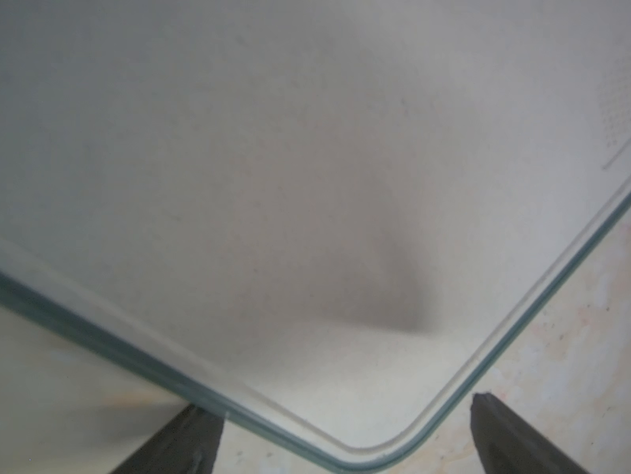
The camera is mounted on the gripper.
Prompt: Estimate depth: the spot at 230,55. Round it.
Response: Around 7 cm

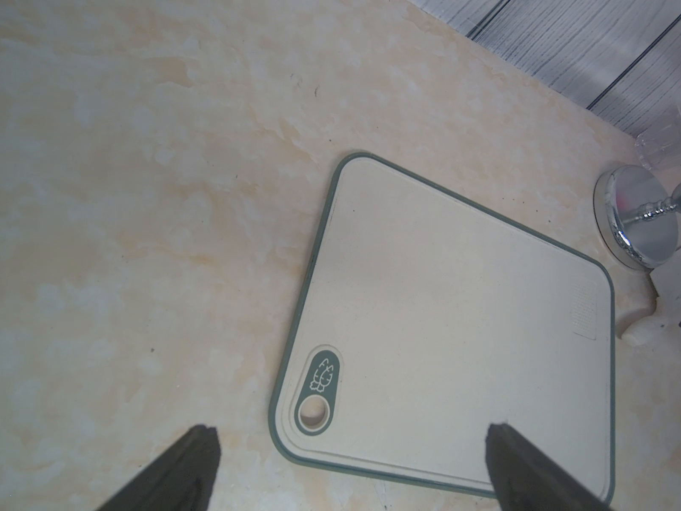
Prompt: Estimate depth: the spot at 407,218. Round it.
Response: Around 31 cm

